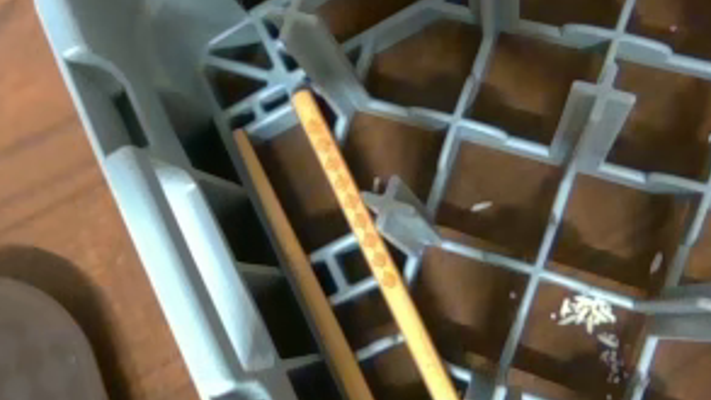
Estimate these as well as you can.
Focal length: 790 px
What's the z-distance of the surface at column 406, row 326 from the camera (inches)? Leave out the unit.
10
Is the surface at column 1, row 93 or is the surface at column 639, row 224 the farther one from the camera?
surface at column 1, row 93
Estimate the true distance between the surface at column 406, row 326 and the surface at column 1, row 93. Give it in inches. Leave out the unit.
8
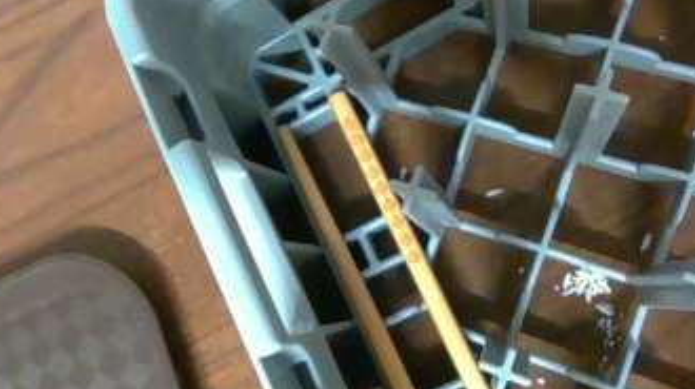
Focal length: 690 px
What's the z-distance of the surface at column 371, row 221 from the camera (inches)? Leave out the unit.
10
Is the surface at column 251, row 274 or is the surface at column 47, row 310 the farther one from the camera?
surface at column 47, row 310
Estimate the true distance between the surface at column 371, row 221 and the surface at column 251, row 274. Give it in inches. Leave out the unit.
3
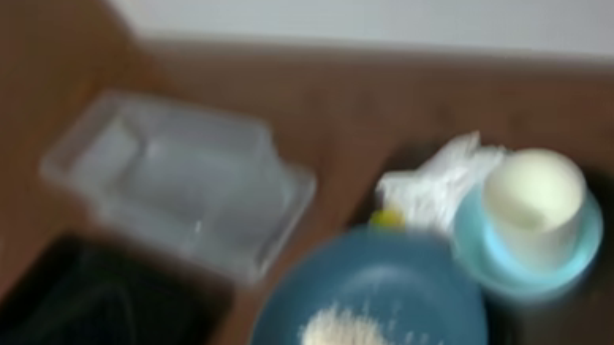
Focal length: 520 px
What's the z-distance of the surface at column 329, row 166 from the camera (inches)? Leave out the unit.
24
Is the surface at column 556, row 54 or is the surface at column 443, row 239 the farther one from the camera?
surface at column 556, row 54
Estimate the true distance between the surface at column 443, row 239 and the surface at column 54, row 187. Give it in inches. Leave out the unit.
25
